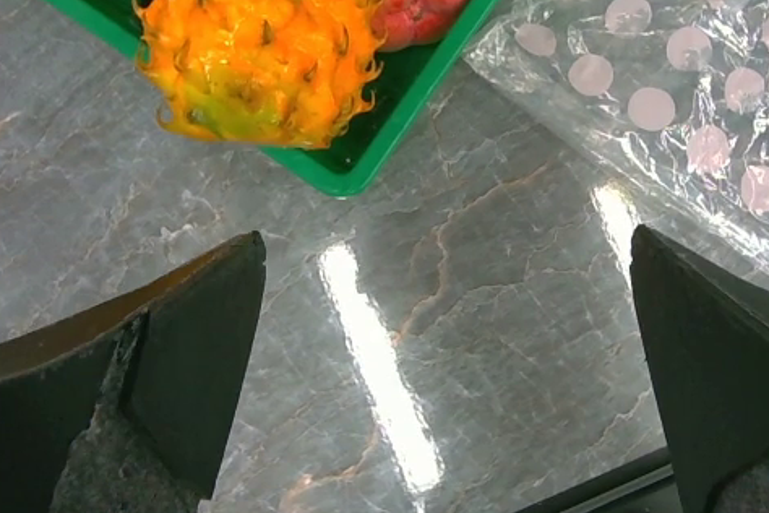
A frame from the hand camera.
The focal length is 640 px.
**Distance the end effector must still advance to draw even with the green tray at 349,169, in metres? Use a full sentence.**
The approach depth from the fingertips to the green tray at 349,169 is about 0.131 m.

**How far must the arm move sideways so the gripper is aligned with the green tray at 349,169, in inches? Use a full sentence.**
To be in line with the green tray at 349,169, the fingertips should slide 2.0 in left.

